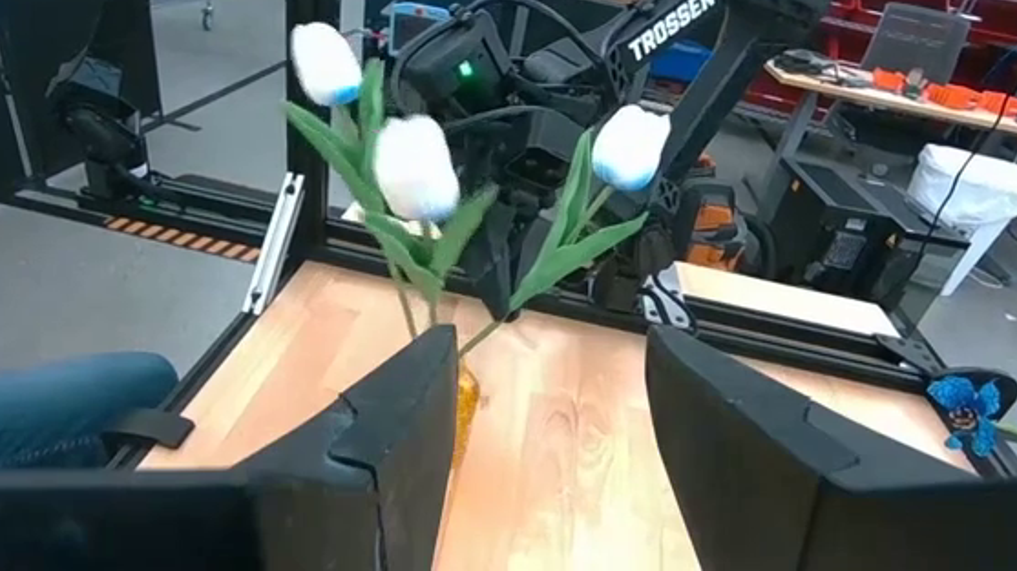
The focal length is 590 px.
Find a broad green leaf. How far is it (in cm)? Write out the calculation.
Pixel: (333, 148)
Opposite edges: (294, 104), (382, 206)
Size in pixels = sqrt((382 - 294)^2 + (206 - 104)^2) = 135 px
True size ≈ 8.1 cm
Distance from the camera = focal length * true size / size in pixels = 590 * 8.1 / 135 = 35.4 cm
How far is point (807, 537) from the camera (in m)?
0.060
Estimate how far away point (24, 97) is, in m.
2.142
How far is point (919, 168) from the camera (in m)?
2.571
